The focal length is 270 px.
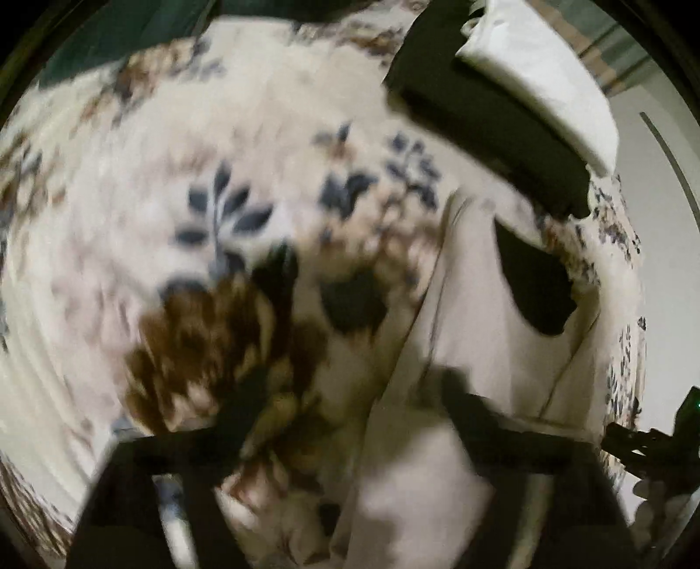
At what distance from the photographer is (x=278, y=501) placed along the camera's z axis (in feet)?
0.409

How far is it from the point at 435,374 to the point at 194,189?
0.204 m

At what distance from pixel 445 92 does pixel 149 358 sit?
0.301 meters

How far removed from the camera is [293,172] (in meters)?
0.173

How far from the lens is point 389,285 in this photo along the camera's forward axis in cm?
17.9

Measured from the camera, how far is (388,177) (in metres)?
0.197

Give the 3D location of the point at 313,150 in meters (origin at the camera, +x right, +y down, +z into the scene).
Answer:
(-0.029, -0.110, 0.181)

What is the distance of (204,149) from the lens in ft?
0.511

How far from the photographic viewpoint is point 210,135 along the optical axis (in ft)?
0.522

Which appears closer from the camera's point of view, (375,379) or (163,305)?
(163,305)

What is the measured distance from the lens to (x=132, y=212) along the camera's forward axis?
13.1 centimetres

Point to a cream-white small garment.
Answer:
(481, 315)

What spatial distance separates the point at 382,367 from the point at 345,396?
0.097 ft

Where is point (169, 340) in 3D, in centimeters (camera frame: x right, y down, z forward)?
(-10.5, 2.6, 12.8)

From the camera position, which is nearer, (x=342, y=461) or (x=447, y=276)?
(x=342, y=461)

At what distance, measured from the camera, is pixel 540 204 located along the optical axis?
25.4cm

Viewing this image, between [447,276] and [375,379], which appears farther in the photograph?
[447,276]

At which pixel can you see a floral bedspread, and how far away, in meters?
(183,166), 0.148 meters
